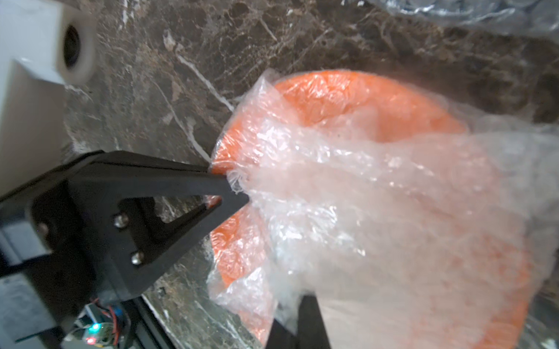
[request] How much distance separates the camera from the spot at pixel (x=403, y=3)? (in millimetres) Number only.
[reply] 85
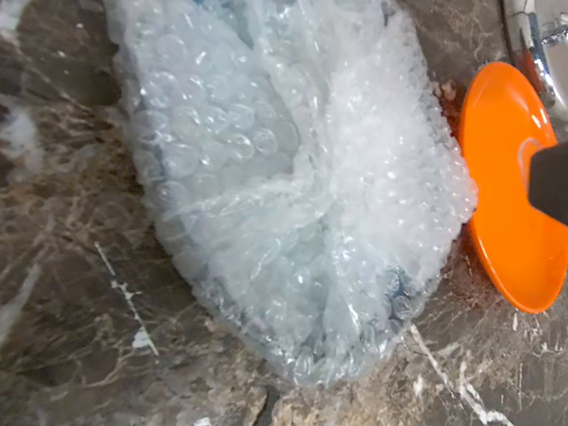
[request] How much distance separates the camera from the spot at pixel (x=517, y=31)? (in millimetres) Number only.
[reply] 326
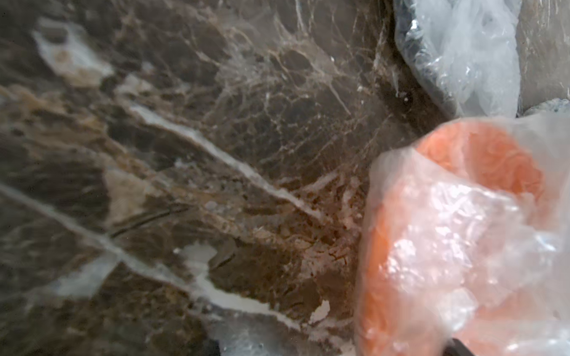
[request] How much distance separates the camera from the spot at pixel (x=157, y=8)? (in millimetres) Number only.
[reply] 98
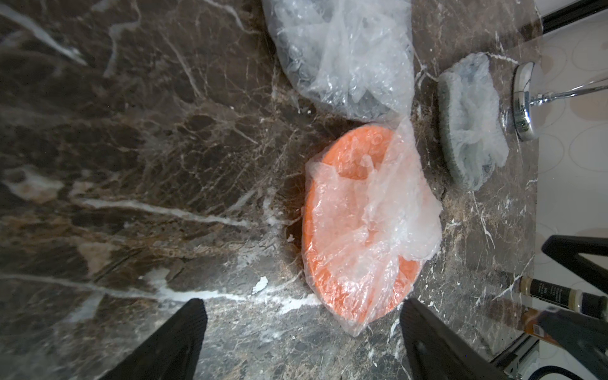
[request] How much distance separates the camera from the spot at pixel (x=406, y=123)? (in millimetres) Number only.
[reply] 177
